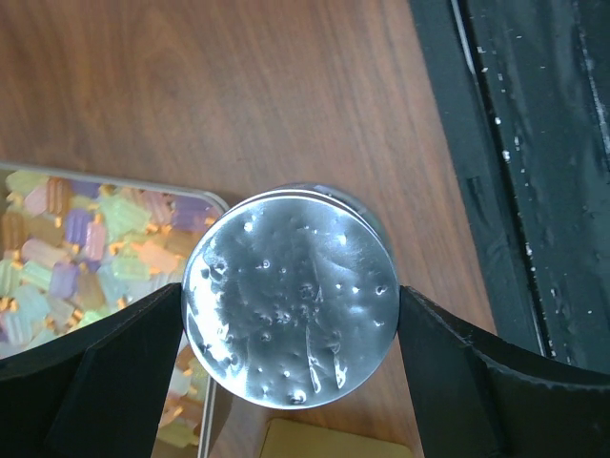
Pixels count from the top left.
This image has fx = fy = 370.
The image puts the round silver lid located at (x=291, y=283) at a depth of 128 millimetres.
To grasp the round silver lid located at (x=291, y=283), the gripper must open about 75 millimetres.
